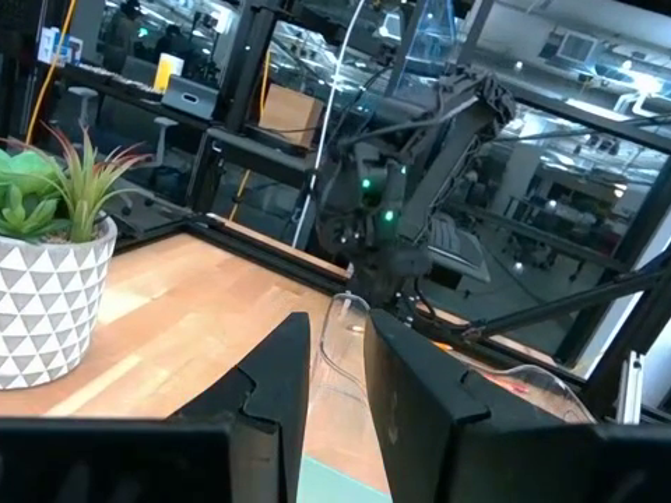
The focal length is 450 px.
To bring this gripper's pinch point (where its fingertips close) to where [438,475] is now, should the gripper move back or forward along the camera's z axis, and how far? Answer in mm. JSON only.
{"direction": "back", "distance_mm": 46}

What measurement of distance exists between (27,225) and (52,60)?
6.774ft

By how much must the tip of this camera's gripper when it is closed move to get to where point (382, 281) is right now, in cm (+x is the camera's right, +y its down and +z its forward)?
(7.0, 2.7, 60.4)

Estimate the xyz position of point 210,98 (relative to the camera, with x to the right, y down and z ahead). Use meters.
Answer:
(-0.498, -0.607, 1.761)

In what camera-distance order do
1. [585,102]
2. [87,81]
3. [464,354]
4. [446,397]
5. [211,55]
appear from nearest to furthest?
[446,397], [464,354], [87,81], [211,55], [585,102]

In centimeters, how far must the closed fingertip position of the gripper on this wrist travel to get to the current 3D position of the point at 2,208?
30.6

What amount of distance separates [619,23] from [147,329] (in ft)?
13.10

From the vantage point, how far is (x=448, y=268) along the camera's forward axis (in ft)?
3.42

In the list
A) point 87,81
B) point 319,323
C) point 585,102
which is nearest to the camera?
point 319,323

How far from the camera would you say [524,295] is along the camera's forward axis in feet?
12.23

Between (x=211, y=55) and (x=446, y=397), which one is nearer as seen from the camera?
(x=446, y=397)

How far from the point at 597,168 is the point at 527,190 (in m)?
0.50

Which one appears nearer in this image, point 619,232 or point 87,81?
point 87,81

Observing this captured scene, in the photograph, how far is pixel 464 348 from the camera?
2.414ft

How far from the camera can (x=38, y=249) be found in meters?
0.29

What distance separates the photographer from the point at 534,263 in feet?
12.08

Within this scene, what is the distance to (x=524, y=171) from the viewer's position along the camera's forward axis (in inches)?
141.45

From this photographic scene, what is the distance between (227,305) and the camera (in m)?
0.58

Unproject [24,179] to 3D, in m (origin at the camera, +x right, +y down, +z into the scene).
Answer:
(-0.219, -0.051, 0.300)

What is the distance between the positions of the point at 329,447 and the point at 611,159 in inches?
149.68

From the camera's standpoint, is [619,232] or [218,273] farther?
[619,232]

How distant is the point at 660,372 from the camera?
124.72 inches

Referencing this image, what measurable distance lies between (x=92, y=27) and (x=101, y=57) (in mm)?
259

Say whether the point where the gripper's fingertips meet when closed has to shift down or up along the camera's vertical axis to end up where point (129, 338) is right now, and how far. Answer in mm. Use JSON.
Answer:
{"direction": "down", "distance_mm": 67}

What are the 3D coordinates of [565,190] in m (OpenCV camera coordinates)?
(1.733, -0.460, 3.573)

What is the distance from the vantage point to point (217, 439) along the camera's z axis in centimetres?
3.4

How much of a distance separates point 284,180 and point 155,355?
75.9 cm
